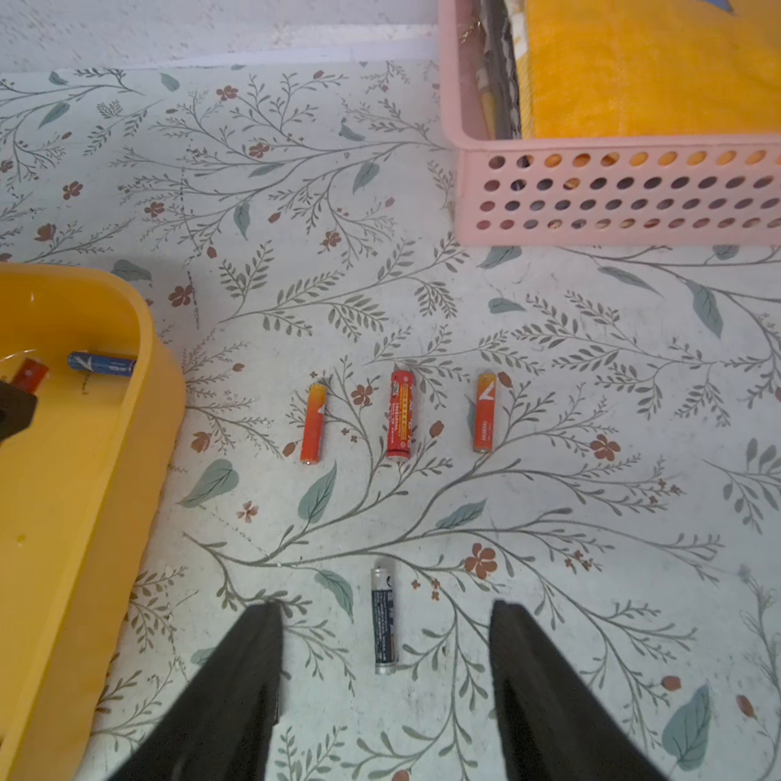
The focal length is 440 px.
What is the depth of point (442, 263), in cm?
29.7
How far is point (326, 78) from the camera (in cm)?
38.2
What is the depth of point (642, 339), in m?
0.27
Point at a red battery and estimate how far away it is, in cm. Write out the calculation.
Pixel: (404, 381)
Edge pixels: (398, 458), (402, 371)
Span in pixels = sqrt((402 - 398)**2 + (458 - 371)**2) = 87 px
Real span ~ 4.7 cm
Depth = focal length * real span / span in pixels = 440 * 4.7 / 87 = 23.8 cm
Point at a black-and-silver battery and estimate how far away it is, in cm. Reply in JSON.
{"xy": [383, 578], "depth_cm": 21.5}
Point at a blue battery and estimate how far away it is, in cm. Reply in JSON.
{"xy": [82, 362], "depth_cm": 26.6}
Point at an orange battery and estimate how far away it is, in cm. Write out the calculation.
Pixel: (313, 427)
Edge pixels: (309, 463), (319, 383)
Span in pixels = sqrt((319 - 309)**2 + (463 - 383)**2) = 81 px
Real span ~ 4.4 cm
Depth = focal length * real span / span in pixels = 440 * 4.4 / 81 = 23.9 cm
